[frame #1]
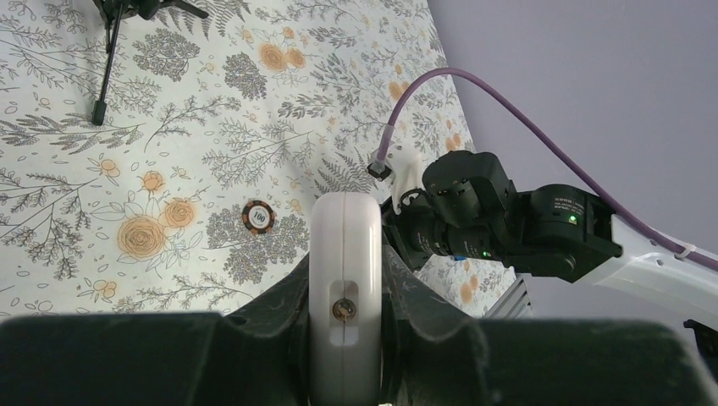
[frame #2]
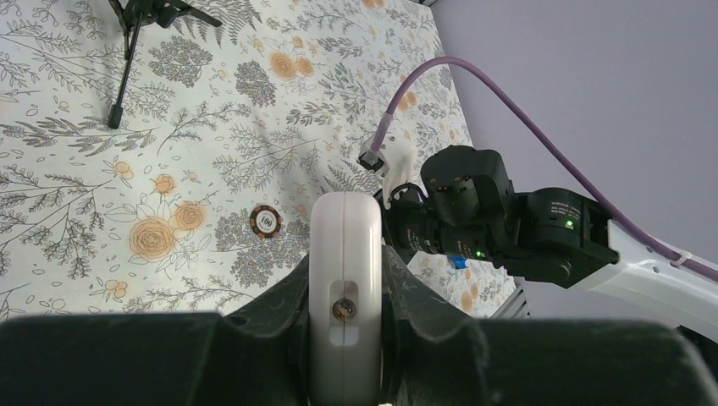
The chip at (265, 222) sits 42.9cm from the camera.
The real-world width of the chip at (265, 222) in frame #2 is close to 3.9cm.
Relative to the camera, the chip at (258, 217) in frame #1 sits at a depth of 42.1cm.
